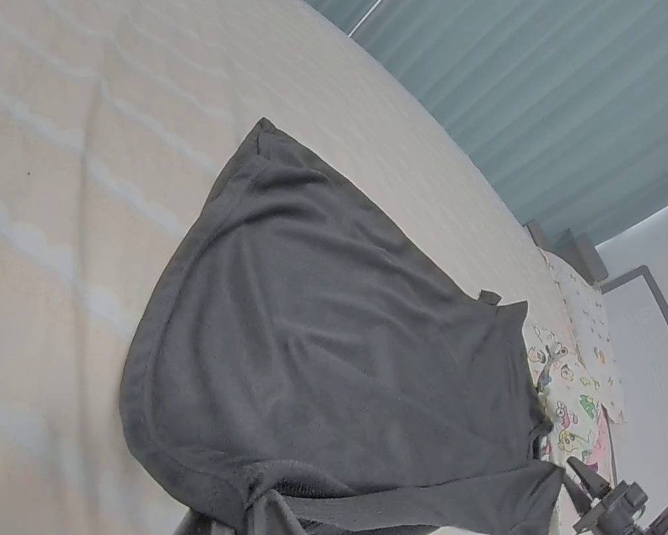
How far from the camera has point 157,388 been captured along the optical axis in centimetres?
14.3

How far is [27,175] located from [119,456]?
0.170 meters

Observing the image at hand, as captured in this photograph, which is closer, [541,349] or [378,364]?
[378,364]

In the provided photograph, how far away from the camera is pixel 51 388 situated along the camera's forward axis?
11.1cm

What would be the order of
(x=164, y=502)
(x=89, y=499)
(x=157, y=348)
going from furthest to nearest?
(x=157, y=348), (x=164, y=502), (x=89, y=499)

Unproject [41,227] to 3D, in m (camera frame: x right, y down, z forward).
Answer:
(-0.153, -0.027, 0.143)

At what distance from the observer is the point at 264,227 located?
0.867 feet

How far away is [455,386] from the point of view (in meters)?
0.364

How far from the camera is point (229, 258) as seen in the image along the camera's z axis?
8.87 inches

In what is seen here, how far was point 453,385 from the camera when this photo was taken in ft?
1.184

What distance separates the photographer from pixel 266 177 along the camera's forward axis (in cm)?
28.6

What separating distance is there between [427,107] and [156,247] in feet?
5.545

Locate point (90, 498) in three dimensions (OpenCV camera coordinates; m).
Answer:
(-0.099, 0.099, 0.101)

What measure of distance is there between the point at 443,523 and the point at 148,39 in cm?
56.5

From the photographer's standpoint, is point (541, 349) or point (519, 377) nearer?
point (519, 377)

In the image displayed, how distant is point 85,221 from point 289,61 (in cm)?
51.3

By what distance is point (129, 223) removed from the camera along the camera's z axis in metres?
0.187

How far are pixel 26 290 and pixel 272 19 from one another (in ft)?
2.549

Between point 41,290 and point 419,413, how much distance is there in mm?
292

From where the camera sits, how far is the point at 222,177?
261 millimetres

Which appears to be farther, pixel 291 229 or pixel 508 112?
pixel 508 112

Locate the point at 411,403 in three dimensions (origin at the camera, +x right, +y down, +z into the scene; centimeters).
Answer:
(6.9, 11.1, 28.2)

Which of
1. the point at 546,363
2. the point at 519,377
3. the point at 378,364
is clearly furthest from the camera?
the point at 546,363
